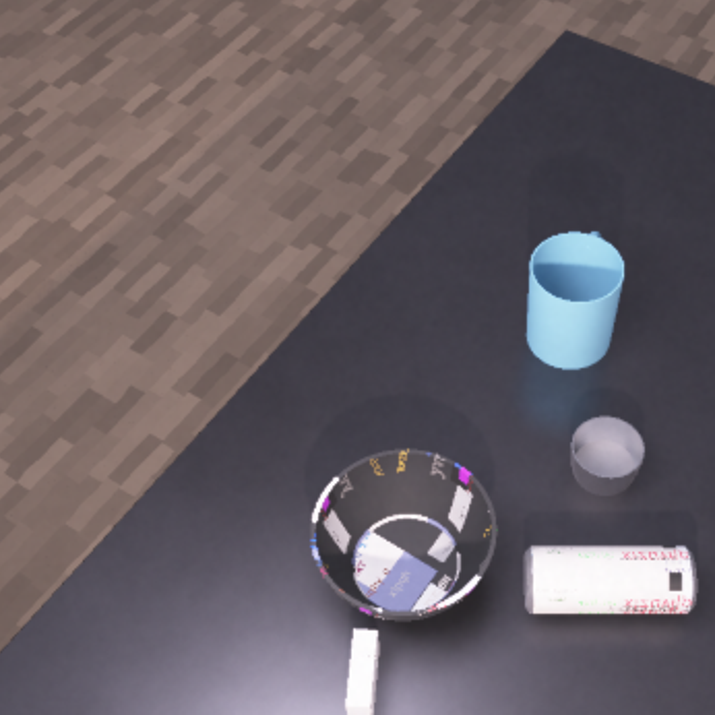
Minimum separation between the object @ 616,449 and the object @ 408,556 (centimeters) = 9.7
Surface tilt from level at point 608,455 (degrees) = 0
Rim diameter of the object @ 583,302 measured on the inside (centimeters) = 8.2
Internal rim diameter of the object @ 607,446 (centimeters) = 6.0
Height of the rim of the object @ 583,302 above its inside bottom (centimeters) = 9.7
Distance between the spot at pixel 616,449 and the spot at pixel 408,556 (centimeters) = 21.4
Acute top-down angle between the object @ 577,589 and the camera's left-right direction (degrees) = 3
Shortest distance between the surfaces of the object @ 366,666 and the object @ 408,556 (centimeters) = 1.0
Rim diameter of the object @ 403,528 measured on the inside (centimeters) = 14.1
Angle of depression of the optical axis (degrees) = 53
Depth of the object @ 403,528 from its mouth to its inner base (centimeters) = 6.2
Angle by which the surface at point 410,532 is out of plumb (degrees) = 90
